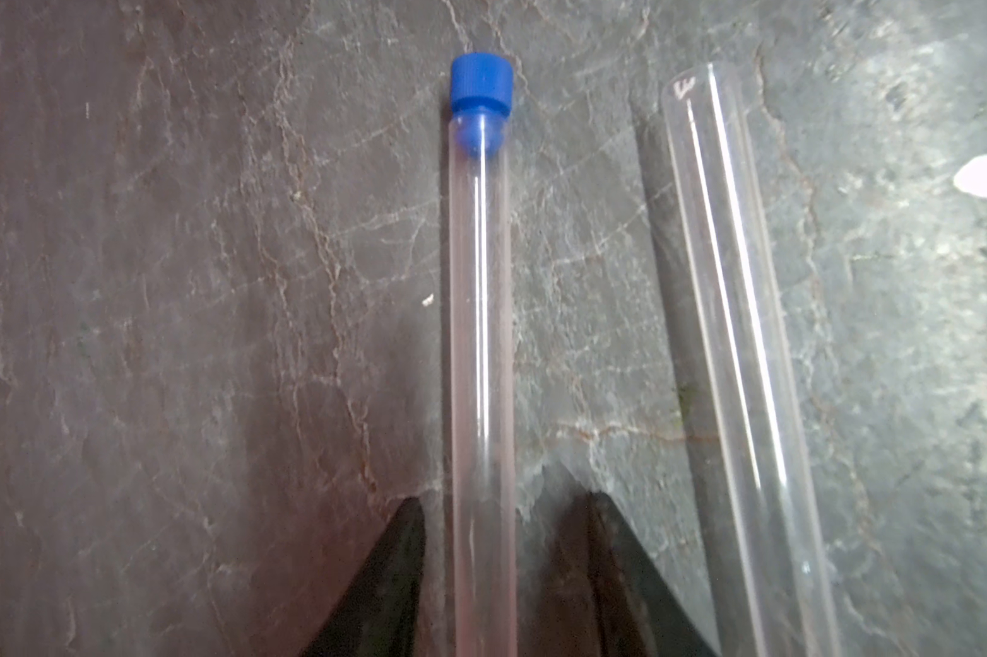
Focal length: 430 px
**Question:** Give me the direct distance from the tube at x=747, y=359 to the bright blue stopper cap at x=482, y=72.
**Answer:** It's about 8.6 centimetres.

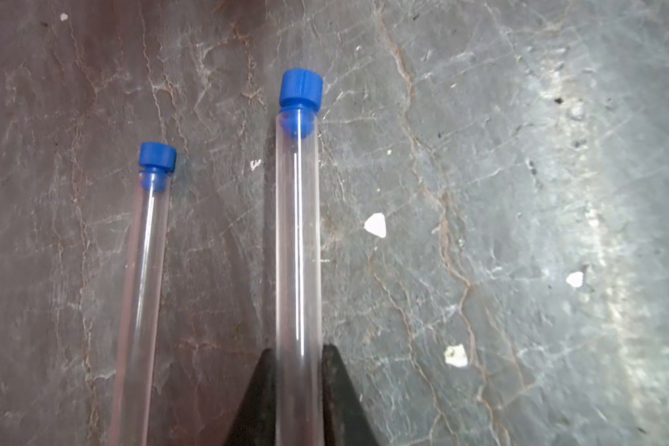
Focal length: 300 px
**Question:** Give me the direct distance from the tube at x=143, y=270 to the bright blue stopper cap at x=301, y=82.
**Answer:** It's about 11.3 centimetres.

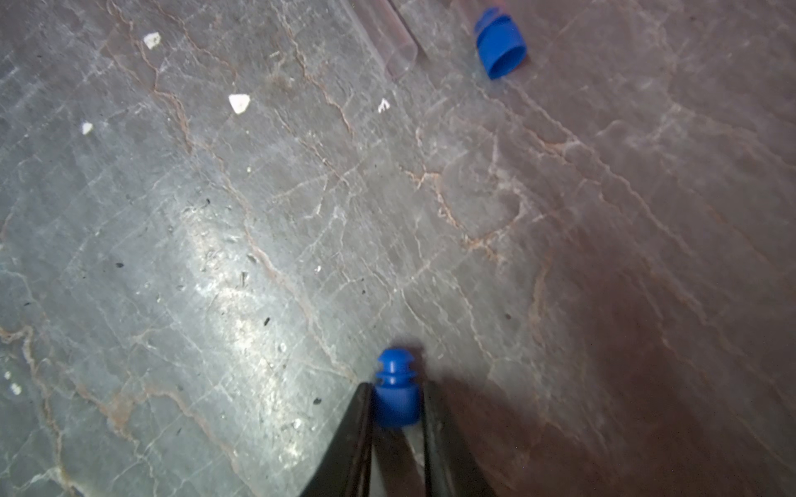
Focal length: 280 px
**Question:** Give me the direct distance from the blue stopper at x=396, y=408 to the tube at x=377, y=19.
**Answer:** It's about 14.2 centimetres.

